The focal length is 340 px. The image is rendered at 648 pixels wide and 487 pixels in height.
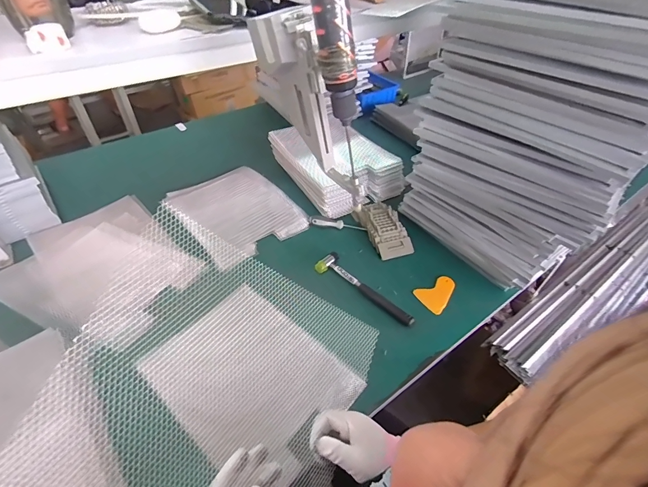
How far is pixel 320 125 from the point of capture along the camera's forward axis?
1.404ft

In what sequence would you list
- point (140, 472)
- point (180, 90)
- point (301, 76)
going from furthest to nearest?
point (180, 90) > point (301, 76) > point (140, 472)

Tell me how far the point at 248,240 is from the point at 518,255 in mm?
597

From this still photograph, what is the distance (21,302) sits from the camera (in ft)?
2.217

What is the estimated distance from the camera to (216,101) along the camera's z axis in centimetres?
242.3

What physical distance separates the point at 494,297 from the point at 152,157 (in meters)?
1.213

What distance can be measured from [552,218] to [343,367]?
0.442 meters

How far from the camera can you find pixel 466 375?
1.200 m

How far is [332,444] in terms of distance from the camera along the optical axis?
16.12 inches

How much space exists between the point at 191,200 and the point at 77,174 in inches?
26.21

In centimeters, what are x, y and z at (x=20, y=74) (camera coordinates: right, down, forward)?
(-37.9, -21.1, 42.6)

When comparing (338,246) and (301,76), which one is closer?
(301,76)

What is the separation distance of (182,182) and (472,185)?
3.448ft

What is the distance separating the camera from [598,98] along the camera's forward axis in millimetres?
449

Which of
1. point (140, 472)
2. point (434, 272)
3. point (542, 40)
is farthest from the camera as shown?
point (434, 272)

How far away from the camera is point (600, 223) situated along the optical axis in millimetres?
547

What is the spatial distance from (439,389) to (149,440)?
1.129 meters

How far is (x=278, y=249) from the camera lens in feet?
2.666

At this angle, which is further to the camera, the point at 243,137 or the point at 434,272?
the point at 243,137

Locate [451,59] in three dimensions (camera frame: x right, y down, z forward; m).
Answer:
(0.212, -0.305, 0.568)

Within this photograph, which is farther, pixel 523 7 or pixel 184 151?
pixel 184 151

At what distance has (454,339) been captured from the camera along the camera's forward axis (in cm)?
67.2

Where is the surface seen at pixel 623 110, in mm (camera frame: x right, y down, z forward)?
(387, -172, 443)
